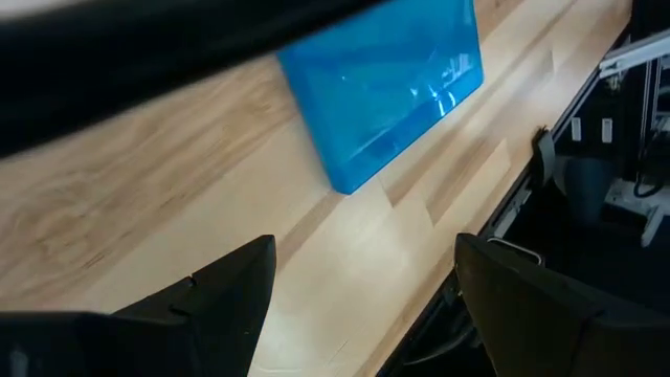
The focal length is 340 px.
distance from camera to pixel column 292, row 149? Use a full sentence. The distance between the lens and pixel column 292, row 149 is 16.0 centimetres.
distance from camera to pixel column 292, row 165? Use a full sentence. The distance between the lens and pixel column 292, row 165 is 16.2 centimetres.
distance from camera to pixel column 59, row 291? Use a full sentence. The distance between the lens and pixel column 59, row 291 is 11.4 centimetres.
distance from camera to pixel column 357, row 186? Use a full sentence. The distance between the lens and pixel column 357, row 186 is 17.8 centimetres.
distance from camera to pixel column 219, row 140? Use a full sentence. The distance between the lens and pixel column 219, row 140 is 13.8 centimetres.
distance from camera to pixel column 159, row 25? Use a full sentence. The distance between the lens and pixel column 159, row 25 is 11.5 centimetres.
